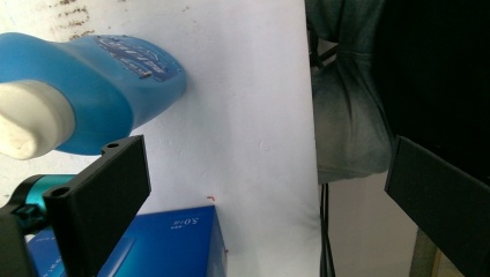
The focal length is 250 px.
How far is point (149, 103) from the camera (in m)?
0.169
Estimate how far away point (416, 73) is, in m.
0.306
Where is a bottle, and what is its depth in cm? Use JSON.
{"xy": [89, 85], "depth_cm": 12.3}
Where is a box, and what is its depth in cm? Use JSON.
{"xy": [170, 245], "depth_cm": 28.5}
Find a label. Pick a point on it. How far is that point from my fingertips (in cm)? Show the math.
Where the fingertips would meet: at (267, 142), depth ≈ 11.2 cm
Label: at (143, 61), depth ≈ 19.8 cm
Forward = object depth - fingertip depth = 19.8 - 11.2 = 8.6 cm
Right of the fingertips ≈ -9.0 cm
Down from the fingertips ≈ -6.3 cm
Distance = sqrt(forward^2 + right^2 + down^2) = sqrt(8.6^2 + (-9.0)^2 + (-6.3)^2) = 14.0 cm
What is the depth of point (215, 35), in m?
0.270
